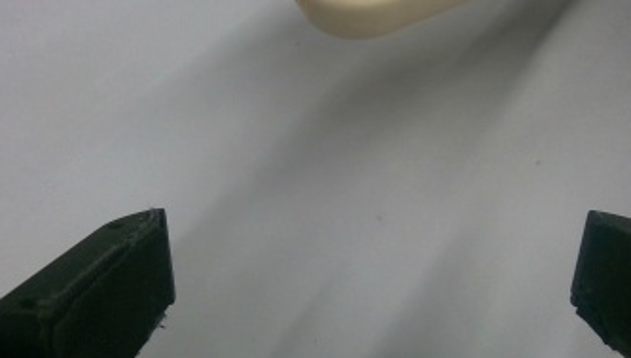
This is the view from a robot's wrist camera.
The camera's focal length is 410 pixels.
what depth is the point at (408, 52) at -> around 20.8 centimeters
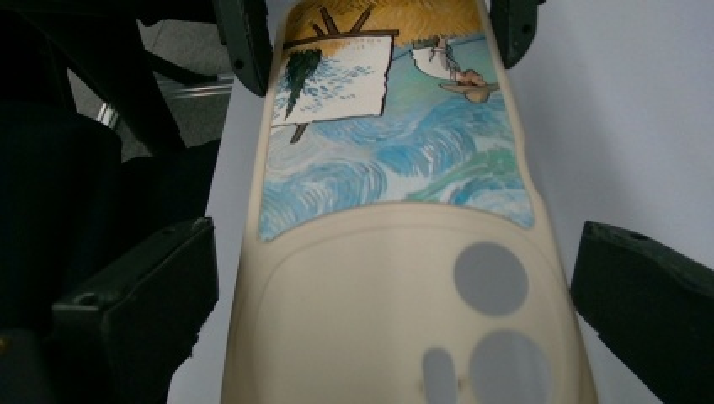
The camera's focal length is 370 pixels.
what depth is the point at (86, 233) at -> around 25.6 centimeters
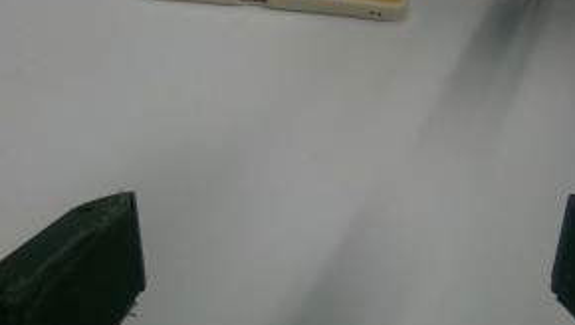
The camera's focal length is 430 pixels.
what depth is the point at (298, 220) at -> around 18.7 centimeters
